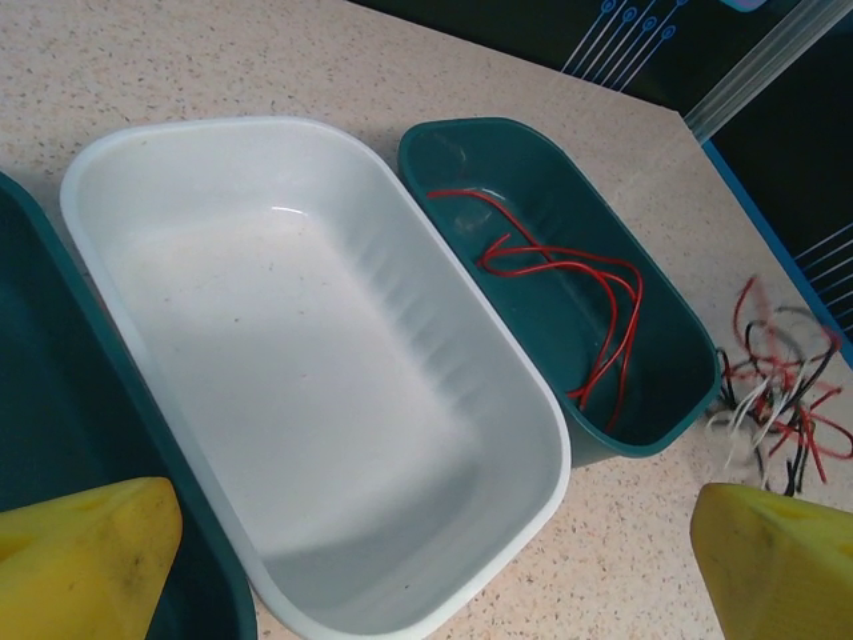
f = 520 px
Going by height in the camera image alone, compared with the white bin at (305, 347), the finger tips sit lower.
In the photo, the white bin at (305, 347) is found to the left of the gripper.
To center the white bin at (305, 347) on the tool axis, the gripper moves 7 cm to the left and 7 cm down.
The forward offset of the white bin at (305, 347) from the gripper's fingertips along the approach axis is 18 cm.
